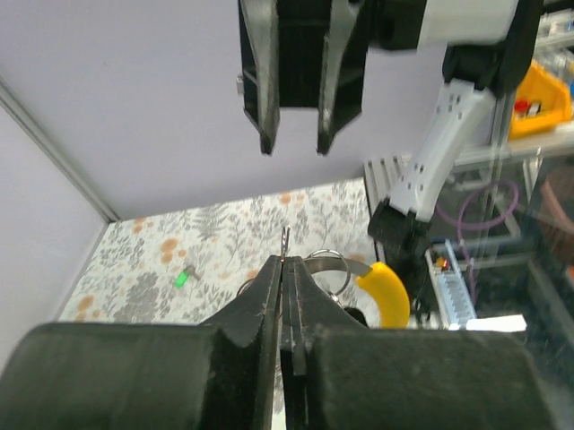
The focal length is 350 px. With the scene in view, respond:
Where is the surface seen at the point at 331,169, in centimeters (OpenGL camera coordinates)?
(10.6, 12.6, -88.1)

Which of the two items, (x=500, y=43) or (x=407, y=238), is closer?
(x=500, y=43)

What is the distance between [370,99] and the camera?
0.748m

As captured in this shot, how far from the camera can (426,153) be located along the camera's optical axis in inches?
19.44

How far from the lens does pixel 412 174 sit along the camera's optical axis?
1.672 feet

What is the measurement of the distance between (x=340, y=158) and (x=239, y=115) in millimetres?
261

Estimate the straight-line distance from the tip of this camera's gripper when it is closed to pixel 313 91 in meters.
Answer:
0.119

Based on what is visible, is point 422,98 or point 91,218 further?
point 91,218

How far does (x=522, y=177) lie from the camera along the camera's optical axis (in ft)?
2.326

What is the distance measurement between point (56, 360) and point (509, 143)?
0.925 meters

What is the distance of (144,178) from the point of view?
918 mm

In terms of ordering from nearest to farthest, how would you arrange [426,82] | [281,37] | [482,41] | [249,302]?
[249,302] < [281,37] < [482,41] < [426,82]

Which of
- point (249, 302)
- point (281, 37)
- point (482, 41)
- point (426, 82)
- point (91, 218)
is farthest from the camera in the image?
point (91, 218)

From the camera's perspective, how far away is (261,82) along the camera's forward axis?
15.9cm

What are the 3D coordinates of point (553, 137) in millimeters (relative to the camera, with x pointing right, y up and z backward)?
(578, 180, -752)

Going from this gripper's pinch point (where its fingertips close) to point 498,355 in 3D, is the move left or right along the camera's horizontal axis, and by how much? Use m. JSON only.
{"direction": "right", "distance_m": 0.023}

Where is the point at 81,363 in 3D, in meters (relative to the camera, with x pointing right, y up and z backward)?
(-0.019, -0.013, -0.031)

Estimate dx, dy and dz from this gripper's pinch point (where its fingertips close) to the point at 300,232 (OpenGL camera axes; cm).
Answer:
(2.7, -0.9, -60.8)

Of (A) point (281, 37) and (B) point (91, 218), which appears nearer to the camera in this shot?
(A) point (281, 37)

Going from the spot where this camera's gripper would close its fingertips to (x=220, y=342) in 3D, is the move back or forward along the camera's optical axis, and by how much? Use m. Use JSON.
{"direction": "back", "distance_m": 0.115}

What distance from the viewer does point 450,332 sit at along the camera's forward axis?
33 mm

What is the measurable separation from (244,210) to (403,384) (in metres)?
0.838

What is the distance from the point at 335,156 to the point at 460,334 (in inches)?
33.13

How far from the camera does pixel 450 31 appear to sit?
0.362m

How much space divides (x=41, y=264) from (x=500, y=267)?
37.10 inches

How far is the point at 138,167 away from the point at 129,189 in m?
0.086

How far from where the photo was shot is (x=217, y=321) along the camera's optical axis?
0.256ft
